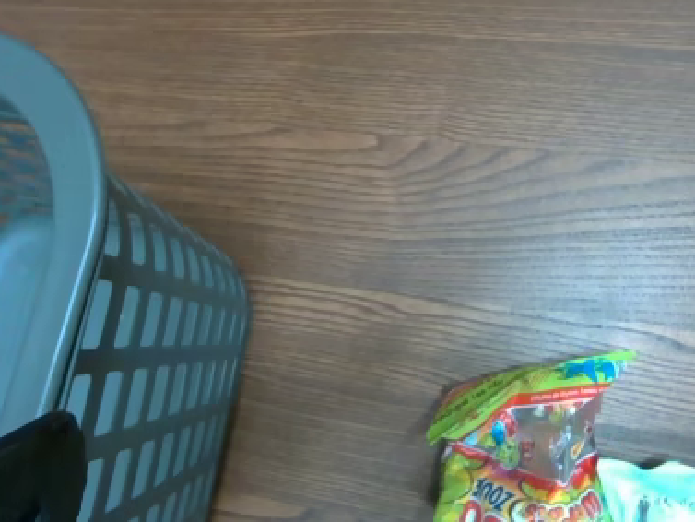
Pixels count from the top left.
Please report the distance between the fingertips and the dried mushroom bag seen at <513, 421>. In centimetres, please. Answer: 31.1
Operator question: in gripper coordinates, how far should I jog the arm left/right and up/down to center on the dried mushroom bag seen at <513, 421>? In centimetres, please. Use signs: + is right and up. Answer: 7.8, -20.4
